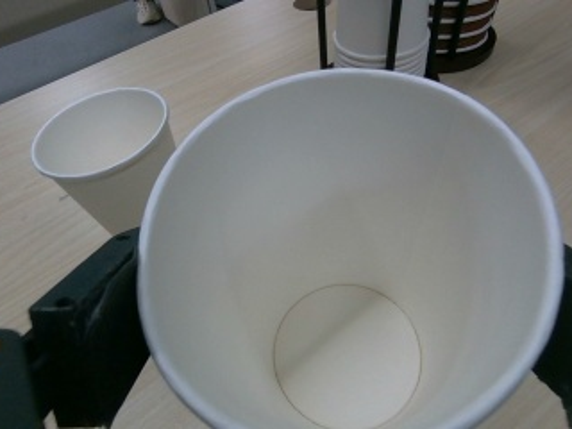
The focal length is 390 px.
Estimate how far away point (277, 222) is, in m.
0.122
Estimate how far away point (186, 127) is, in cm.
36.4
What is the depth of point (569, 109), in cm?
30.8
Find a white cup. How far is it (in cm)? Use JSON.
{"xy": [104, 143], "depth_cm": 23.8}
